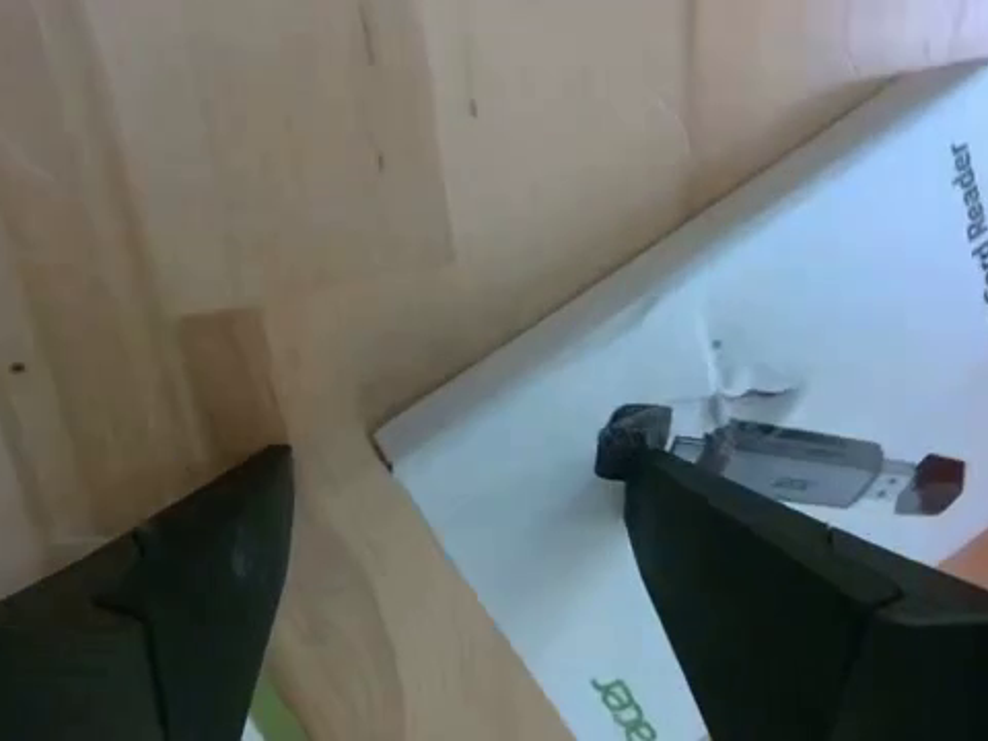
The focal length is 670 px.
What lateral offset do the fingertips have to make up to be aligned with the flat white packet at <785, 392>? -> 2.0in to the right.
